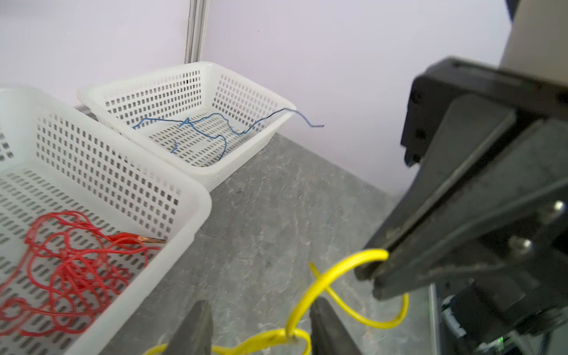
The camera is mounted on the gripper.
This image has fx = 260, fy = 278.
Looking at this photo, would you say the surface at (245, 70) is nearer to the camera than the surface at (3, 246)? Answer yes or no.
no
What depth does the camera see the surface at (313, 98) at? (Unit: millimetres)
It's roughly 685 mm from the lens.
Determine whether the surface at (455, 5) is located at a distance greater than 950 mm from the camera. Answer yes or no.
no
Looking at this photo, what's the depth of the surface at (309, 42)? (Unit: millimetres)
Roughly 627 mm from the viewpoint.
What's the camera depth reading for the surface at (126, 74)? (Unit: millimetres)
Depth: 576 mm.
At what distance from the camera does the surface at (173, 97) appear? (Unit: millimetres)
Depth: 534 mm.
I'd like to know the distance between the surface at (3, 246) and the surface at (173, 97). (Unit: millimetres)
Close to 368 mm.
